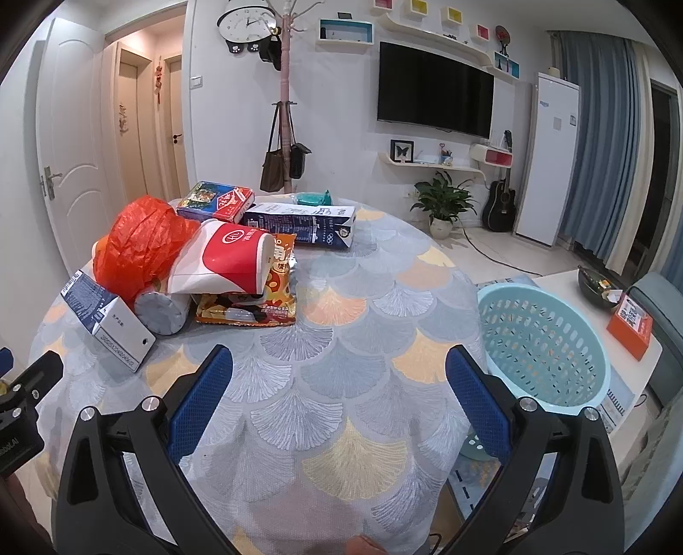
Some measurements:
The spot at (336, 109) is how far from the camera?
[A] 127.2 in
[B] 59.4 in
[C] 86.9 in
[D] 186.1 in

B

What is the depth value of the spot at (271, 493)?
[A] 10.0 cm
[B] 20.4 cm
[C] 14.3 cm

A

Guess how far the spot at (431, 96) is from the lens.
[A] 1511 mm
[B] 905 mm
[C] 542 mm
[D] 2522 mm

A

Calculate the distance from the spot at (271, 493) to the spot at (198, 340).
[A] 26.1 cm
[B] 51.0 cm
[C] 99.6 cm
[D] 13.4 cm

D

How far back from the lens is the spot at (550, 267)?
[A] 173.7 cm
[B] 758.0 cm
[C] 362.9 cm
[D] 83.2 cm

A

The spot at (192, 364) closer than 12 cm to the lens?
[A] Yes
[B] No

B

